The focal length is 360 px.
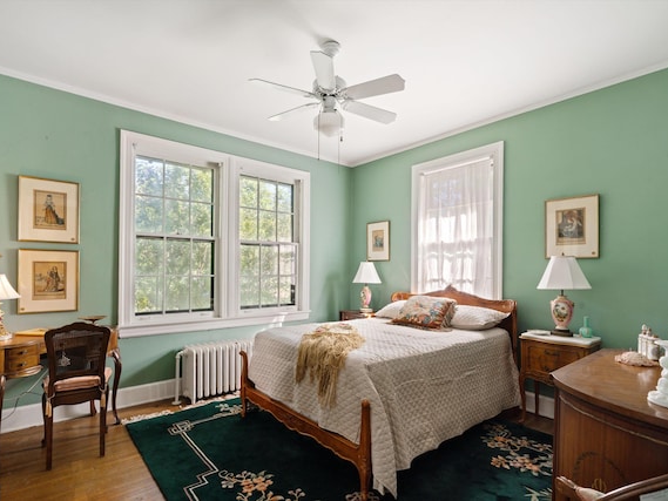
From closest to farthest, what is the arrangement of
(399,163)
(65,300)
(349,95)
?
1. (349,95)
2. (65,300)
3. (399,163)

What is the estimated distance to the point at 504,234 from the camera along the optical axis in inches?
145

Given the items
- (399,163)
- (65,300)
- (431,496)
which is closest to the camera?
(431,496)

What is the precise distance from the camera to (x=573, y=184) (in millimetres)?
3223

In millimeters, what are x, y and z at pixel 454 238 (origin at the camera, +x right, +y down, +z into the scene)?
(1379, -134, 4104)

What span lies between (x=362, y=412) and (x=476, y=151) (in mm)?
3083

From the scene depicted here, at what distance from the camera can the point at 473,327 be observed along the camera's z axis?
330 centimetres

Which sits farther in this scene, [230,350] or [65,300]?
[230,350]

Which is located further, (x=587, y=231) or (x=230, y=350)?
(x=230, y=350)

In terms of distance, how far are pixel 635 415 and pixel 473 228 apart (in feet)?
8.93

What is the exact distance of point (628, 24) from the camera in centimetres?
229

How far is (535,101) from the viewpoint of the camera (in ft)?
11.2

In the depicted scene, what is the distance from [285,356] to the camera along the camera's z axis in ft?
9.13

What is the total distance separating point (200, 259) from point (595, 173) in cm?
393

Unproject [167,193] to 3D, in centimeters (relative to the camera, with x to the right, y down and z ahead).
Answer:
(-178, -61, 378)

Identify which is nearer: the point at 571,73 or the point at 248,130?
the point at 571,73

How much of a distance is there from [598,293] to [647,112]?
1486 millimetres

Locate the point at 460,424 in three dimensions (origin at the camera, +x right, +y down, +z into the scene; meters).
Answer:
(0.93, 1.27, 2.63)

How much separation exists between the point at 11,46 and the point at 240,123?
1913mm

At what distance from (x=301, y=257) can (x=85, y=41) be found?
311cm

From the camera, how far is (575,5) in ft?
6.96

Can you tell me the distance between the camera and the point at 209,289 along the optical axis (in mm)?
4052

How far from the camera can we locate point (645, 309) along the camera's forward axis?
9.17 ft
